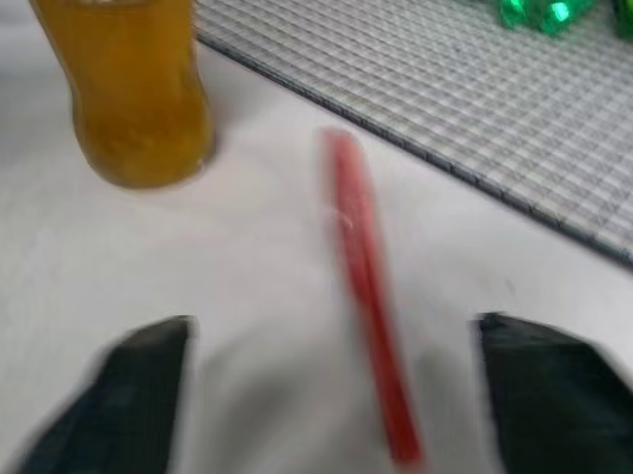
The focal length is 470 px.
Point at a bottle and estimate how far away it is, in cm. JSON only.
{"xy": [123, 50], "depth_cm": 15.6}
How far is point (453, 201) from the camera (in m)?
0.190
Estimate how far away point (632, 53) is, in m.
0.273
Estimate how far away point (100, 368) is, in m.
0.077
